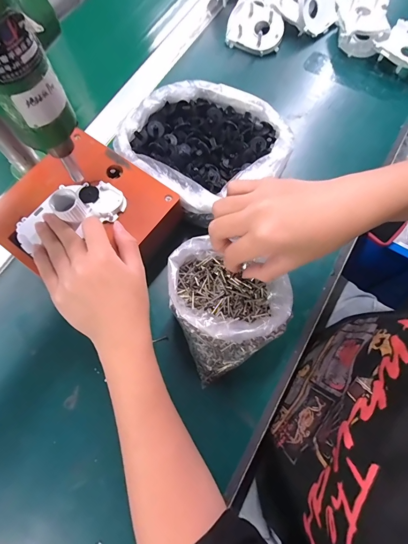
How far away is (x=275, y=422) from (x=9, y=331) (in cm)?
31.9

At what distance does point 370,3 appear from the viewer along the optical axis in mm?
468

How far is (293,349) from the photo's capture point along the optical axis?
0.345 meters

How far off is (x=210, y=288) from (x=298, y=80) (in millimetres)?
372

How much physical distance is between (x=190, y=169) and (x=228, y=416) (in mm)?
283

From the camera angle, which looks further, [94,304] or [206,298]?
[206,298]

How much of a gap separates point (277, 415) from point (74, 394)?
22.8 centimetres

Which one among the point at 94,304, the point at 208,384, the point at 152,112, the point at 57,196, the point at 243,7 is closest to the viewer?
the point at 94,304

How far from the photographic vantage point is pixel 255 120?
401 mm

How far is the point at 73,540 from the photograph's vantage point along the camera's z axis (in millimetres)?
292

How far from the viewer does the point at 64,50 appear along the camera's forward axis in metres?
0.901

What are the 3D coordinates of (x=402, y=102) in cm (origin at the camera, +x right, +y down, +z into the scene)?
(28.5, -24.3, 44.9)

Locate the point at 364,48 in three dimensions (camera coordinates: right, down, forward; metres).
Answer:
(0.240, -0.335, 0.469)

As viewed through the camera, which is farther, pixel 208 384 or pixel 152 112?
pixel 152 112

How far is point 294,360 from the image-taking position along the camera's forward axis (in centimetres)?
34.2

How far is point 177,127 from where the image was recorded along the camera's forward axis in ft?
1.262

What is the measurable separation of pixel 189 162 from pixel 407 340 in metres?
0.288

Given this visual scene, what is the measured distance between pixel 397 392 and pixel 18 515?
1.162ft

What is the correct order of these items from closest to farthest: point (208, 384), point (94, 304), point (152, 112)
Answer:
1. point (94, 304)
2. point (208, 384)
3. point (152, 112)

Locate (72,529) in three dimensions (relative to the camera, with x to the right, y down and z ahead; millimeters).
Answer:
(-124, 243, 295)

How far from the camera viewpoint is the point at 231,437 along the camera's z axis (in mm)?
327

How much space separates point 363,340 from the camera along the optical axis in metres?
0.292

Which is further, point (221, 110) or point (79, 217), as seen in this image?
point (221, 110)
